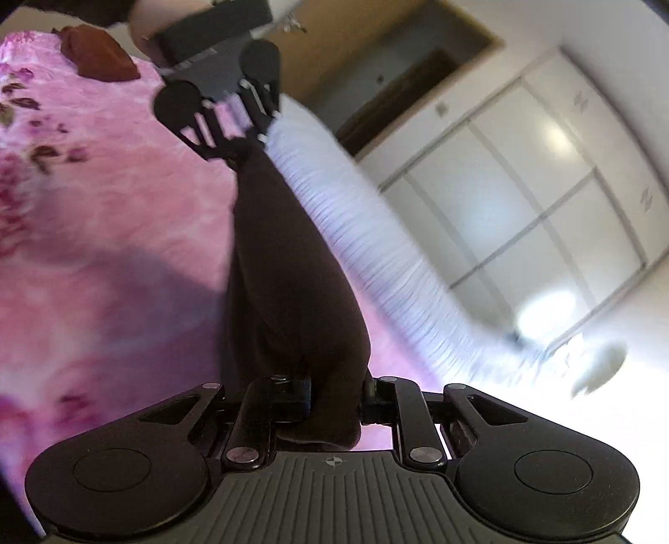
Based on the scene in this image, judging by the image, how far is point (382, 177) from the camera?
222.6 cm

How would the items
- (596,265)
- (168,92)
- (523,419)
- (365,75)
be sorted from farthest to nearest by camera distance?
(365,75) > (596,265) > (168,92) > (523,419)

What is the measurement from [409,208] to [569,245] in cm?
124.7

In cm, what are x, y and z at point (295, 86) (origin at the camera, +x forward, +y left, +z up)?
(213.2, 29.3, 167.6)

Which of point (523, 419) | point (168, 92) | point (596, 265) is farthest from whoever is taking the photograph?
point (596, 265)

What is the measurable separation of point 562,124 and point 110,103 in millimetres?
2519

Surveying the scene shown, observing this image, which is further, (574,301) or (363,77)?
(363,77)

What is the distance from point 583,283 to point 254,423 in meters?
2.450

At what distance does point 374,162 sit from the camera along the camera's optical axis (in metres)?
2.221

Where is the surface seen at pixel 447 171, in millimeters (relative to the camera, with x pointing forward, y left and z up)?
(2019, -845, 869)

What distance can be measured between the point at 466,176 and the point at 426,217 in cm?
43.3

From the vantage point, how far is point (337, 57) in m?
2.019

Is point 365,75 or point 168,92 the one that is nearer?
point 168,92

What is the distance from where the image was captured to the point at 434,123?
196.2 cm

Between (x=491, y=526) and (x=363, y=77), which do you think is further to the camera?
(x=363, y=77)

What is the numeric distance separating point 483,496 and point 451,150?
2.356m

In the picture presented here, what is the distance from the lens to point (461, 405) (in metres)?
0.076

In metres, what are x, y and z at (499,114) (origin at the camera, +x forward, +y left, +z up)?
(1.729, -1.221, 1.275)

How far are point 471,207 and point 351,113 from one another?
1.771 meters

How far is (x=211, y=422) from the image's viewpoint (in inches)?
2.94

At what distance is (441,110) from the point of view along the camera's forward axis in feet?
6.264

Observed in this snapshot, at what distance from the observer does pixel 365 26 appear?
5.830ft

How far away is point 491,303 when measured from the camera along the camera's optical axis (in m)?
2.051
